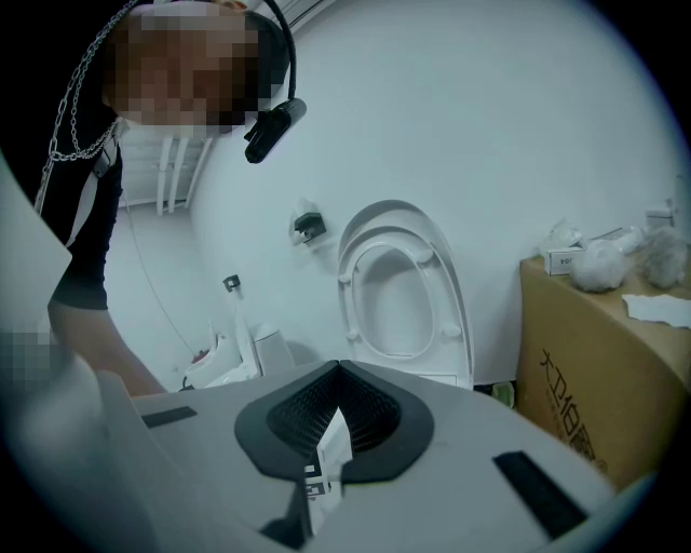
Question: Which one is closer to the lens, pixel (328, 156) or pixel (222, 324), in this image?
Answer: pixel (328, 156)

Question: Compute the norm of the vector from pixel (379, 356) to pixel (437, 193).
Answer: 22.6 in

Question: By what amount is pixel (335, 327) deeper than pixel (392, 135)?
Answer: 16.5 in

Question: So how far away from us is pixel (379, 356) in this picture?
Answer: 18.1 in

